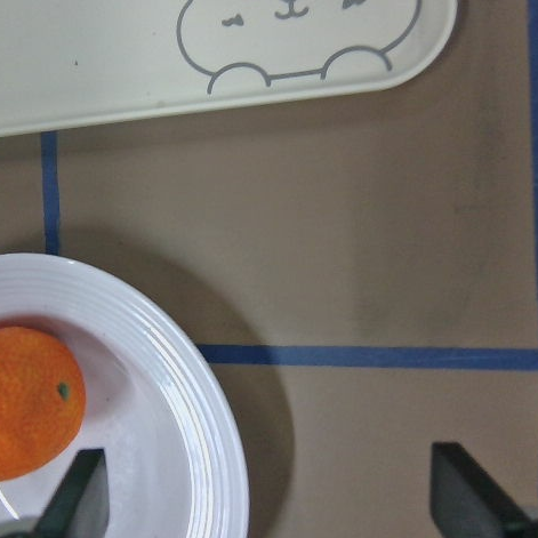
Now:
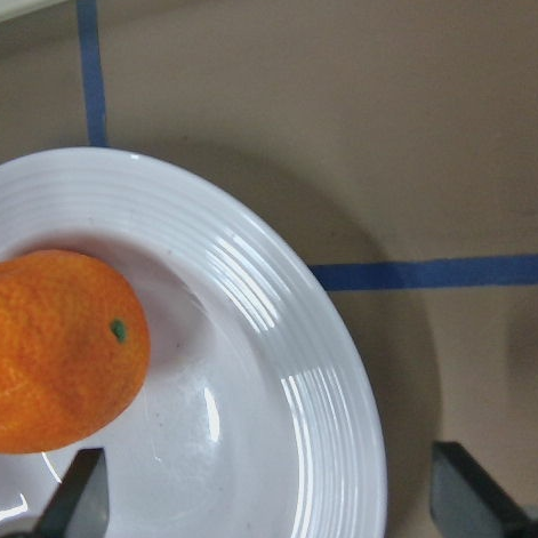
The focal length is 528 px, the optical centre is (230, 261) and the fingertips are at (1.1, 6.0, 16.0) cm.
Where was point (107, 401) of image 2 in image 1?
[53, 444]
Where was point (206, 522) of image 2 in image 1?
[123, 535]
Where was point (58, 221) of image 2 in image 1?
[19, 305]
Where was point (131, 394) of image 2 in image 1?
[70, 438]
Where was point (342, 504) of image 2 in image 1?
[218, 520]
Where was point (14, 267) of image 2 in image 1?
out of view
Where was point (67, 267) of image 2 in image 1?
[27, 345]
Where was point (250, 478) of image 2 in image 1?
[158, 501]
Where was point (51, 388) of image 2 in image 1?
[13, 435]
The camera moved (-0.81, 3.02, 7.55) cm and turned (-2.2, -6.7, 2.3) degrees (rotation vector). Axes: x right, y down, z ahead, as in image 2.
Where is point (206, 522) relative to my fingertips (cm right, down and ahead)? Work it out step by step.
Same point in image 1: (123, 535)
Lens distortion: small
Without the rotation = (123, 535) rotated by (2.2, 6.7, -2.3) degrees = (198, 509)
Shift in y = 509 - 522 = -13 px
Pixels from centre = 509 - 261 = 248 px
Depth = (focal length * move down - pixels from centre * move ahead) / shift = (528 * 3.02 - 248 * 7.55) / (-13) = (1594.56 - 1872.4) / (-13) = -277.84 / (-13) = 21.4 cm
Right of the camera = (x - centre x) * depth / focal length = (206 - 230) * 21.4 / 528 = -1.0 cm
Down from the camera = (y - centre y) * depth / focal length = (522 - 261) * 21.4 / 528 = 10.6 cm
Offset = (right, down, depth) - fingertips = (-1.0, 10.6, 21.4) - (1.1, 6.0, 16.0) = (-2.1, 4.6, 5.4) cm
If I closed now, would that point be between the fingertips? no
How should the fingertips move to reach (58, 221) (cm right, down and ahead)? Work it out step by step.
Same point in image 1: (19, 305)
Lens distortion: small
Without the rotation = (19, 305) rotated by (2.2, 6.7, -2.3) degrees = (90, 290)
Shift in y = 290 - 221 = 69 px
Pixels from centre = 290 - 261 = 29 px
Depth = (focal length * move down - pixels from centre * move ahead) / shift = (528 * 3.02 - 29 * 7.55) / 69 = (1594.56 - 218.95) / 69 = 1375.61 / 69 = 19.9 cm
Right of the camera = (x - centre x) * depth / focal length = (58 - 230) * 19.9 / 528 = -6.5 cm
Down from the camera = (y - centre y) * depth / focal length = (221 - 261) * 19.9 / 528 = -1.5 cm
Offset = (right, down, depth) - fingertips = (-6.5, -1.5, 19.9) - (1.1, 6.0, 16.0) = (-7.6, -7.5, 3.9) cm
If I closed now, would that point be between the fingertips? no
